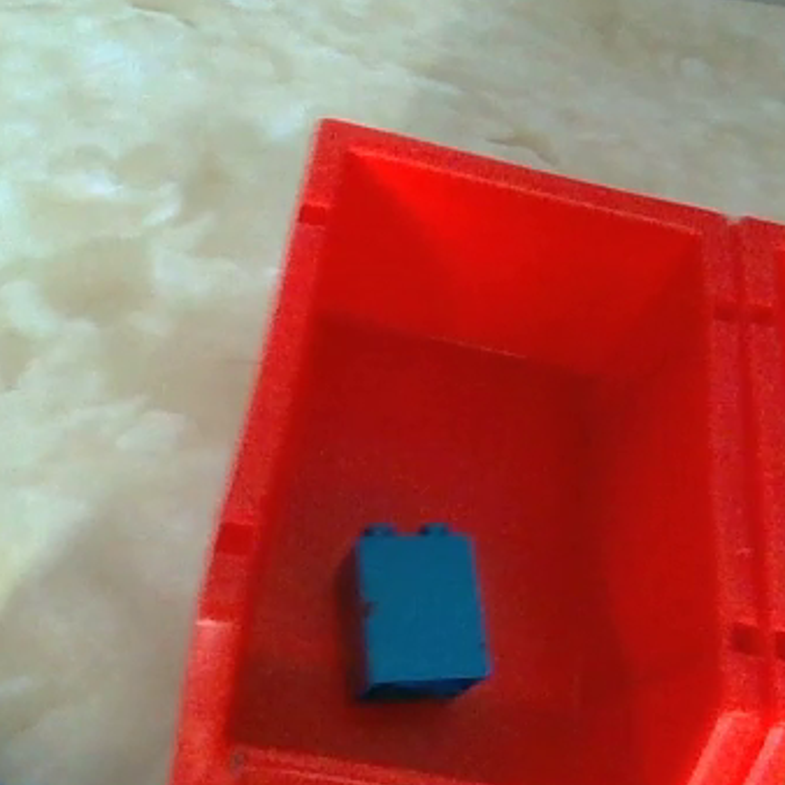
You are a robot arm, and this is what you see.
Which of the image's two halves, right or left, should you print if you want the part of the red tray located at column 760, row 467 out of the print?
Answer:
Left.
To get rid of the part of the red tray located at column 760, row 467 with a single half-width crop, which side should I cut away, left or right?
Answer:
Right.
